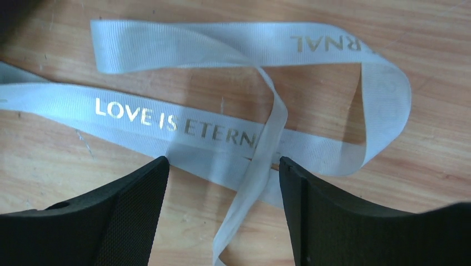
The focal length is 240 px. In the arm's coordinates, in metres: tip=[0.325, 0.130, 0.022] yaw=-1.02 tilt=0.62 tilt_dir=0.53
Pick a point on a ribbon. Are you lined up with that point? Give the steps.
Ribbon: pixel (223, 147)
Spot straight below the gripper: (224, 160)
Offset right in the image: about 0.000 m
Offset up in the image: about 0.009 m
Image right, in the arm's axes = (cos(yaw), sin(yaw)) = (cos(-1.02), sin(-1.02)) = (0.523, -0.852)
Image up, in the arm's axes = (-sin(yaw), cos(yaw)) = (0.852, 0.523)
Move = offset right * image right + offset up * image up = 0.000 * (0.523, -0.852) + 0.009 * (0.852, 0.523) = (0.008, 0.005) m
Goal = tip + move = (0.325, 0.130) + (0.008, 0.005) = (0.333, 0.135) m
Length of the move = sqrt(0.008^2 + 0.005^2) = 0.009 m
Lined up (within 0.02 m)? 0.009 < 0.02, so yes
